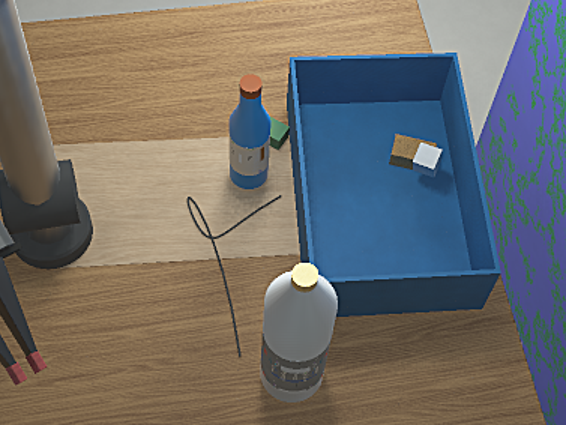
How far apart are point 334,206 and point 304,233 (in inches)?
5.25

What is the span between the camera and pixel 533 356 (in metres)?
2.102

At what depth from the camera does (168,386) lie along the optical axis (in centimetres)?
137.9

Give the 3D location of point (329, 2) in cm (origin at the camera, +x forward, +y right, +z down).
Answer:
(173.1, 8.1, -36.6)

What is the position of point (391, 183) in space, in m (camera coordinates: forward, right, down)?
(1.550, 0.169, -0.045)

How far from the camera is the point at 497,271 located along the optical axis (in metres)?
1.351

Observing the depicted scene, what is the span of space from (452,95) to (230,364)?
0.540 meters

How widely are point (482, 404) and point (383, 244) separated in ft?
0.914

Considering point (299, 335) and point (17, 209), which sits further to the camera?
point (17, 209)

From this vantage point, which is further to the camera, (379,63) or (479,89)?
(479,89)

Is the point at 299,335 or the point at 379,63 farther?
the point at 379,63

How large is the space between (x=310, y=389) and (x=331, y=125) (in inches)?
17.96

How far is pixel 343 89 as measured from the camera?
1.588 metres

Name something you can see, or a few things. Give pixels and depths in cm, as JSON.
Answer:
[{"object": "bottle", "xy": [296, 332], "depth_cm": 116.8}, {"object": "block", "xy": [427, 159], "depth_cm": 150.2}]

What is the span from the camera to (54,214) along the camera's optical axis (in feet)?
4.456

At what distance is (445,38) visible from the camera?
8.617ft

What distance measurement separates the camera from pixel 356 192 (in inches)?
60.61

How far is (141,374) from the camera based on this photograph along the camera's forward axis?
1386mm
